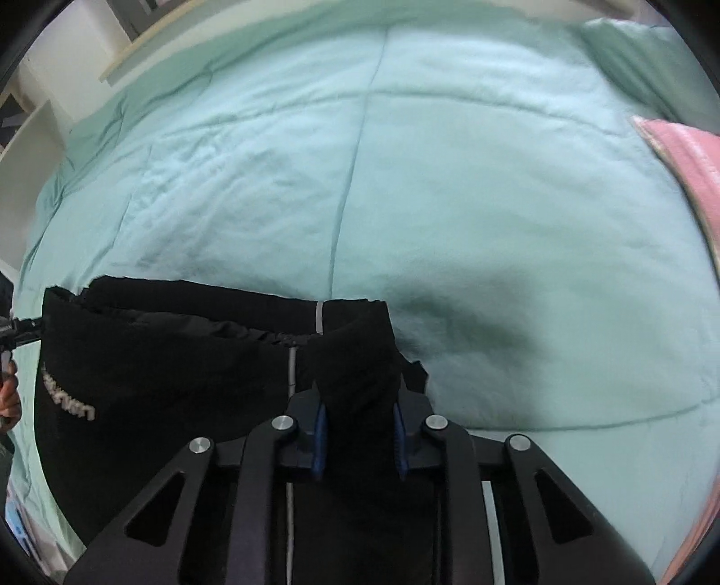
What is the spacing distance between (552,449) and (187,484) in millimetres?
199

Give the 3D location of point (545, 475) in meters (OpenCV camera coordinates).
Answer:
(0.049, 0.045, 0.050)

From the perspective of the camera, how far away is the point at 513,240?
0.184 m

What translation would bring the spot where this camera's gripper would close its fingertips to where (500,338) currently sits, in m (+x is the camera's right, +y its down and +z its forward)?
(0.090, -0.014, 0.036)

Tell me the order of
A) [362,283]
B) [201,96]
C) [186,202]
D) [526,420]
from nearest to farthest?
[526,420] < [362,283] < [186,202] < [201,96]

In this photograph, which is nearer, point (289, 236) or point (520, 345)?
point (520, 345)

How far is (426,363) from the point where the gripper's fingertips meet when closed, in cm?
6.0

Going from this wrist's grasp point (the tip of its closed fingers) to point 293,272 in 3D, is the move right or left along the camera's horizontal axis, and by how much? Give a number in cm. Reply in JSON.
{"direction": "left", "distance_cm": 5.2}

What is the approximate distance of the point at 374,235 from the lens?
0.679ft

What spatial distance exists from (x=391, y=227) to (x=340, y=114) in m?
0.169

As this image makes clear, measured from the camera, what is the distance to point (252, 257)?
8.73 inches

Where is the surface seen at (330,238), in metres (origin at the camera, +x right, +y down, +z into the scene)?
(-0.024, -0.051, 0.214)

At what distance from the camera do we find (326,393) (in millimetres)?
95

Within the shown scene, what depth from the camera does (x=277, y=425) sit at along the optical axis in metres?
0.076

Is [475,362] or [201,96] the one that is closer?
[475,362]

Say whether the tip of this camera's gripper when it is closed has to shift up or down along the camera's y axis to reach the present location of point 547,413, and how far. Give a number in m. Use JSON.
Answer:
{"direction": "down", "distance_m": 0.036}

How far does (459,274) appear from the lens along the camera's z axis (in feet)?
0.607

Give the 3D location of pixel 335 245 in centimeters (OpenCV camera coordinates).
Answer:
(-1.9, -4.5, 21.1)

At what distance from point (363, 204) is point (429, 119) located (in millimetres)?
129

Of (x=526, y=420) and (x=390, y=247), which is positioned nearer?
(x=526, y=420)

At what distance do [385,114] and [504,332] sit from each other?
24.4 cm

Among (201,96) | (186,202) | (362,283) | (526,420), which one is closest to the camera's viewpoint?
(526,420)

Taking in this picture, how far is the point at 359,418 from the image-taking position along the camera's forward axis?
9.7 centimetres

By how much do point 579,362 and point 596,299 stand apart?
0.173 feet

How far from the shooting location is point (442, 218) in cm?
20.1

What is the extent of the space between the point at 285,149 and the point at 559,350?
309 mm

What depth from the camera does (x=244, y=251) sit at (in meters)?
0.225
